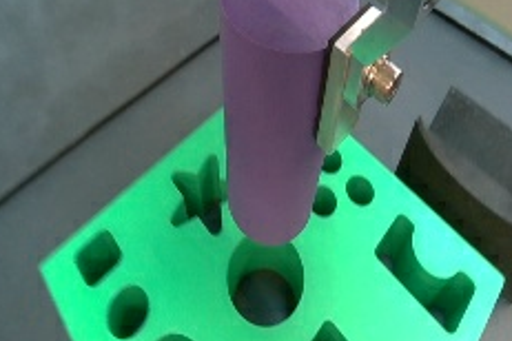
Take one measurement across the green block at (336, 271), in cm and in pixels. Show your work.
Actual span ≈ 31.8 cm
Edge pixels: (41, 271), (497, 271)
Span in pixels = 497 − 41 = 456 px
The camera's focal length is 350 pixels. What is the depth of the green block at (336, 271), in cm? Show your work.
Distance from the camera = focal length × actual span ÷ span in pixels = 350 × 31.8 ÷ 456 = 24.4 cm
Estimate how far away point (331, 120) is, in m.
0.125
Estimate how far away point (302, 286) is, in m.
0.242
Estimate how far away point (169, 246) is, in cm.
24.7
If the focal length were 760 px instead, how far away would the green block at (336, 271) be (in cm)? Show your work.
Distance from the camera = focal length × actual span ÷ span in pixels = 760 × 31.8 ÷ 456 = 53.0 cm
